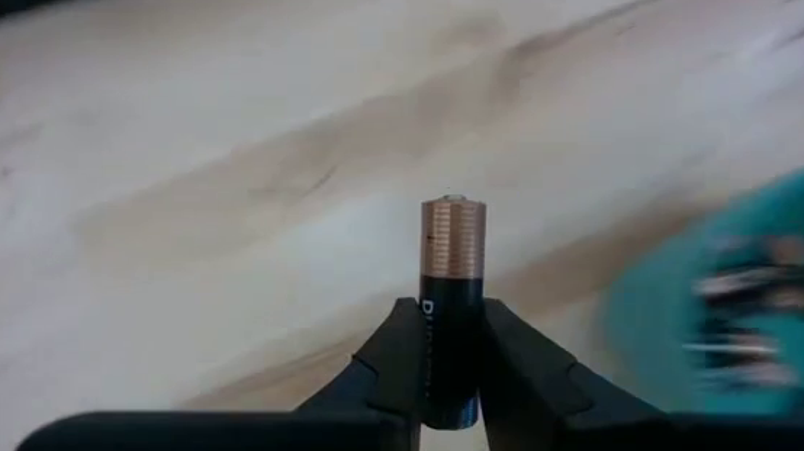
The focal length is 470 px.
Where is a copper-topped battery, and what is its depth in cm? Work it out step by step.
Pixel: (453, 213)
Endpoints: (452, 278), (454, 196)
Size in pixels = sqrt((454 - 452)**2 + (278 - 196)**2) = 82 px
True size ~ 1.7 cm
Distance from the camera = focal length * true size / size in pixels = 470 * 1.7 / 82 = 9.7 cm
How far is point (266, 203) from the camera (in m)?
0.216
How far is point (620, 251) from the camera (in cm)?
23.6
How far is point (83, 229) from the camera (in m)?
0.205
